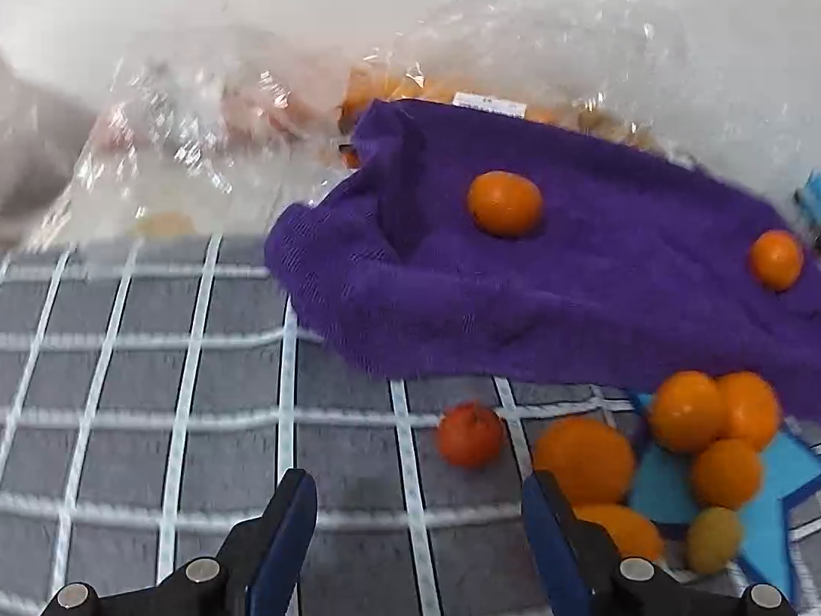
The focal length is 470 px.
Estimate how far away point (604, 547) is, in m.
0.082
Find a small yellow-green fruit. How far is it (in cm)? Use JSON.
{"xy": [714, 540], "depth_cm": 13.2}
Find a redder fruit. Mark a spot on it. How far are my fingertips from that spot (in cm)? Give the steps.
Where the fingertips would meet: pixel (418, 481), depth ≈ 13.1 cm
Redder fruit: pixel (470, 436), depth ≈ 15.3 cm
Ahead = object depth - fingertip depth = 15.3 - 13.1 = 2.2 cm
Right of the fingertips ≈ 1.7 cm
Down from the fingertips ≈ -1.0 cm
Distance = sqrt(ahead^2 + right^2 + down^2) = sqrt(2.2^2 + 1.7^2 + (-1.0)^2) = 3.0 cm
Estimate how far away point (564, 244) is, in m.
0.251
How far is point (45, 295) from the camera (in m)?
0.173
